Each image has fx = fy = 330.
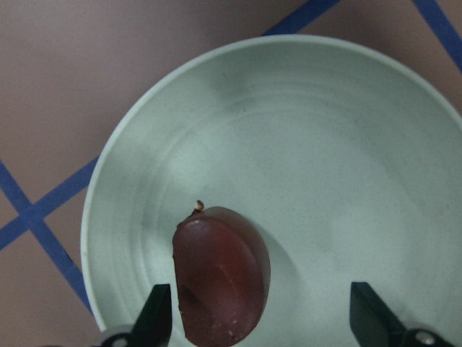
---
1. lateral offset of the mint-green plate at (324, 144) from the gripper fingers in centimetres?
3.6 centimeters right
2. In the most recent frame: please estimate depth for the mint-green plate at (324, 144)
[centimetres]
about 17.6 centimeters
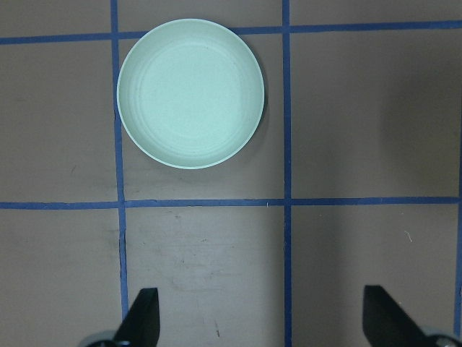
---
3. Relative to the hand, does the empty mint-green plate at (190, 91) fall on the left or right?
left
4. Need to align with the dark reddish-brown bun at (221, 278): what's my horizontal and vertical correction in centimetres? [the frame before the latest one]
1.7 centimeters left; 1.4 centimeters up
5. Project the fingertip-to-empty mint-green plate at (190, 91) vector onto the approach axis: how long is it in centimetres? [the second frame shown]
about 32.5 centimeters
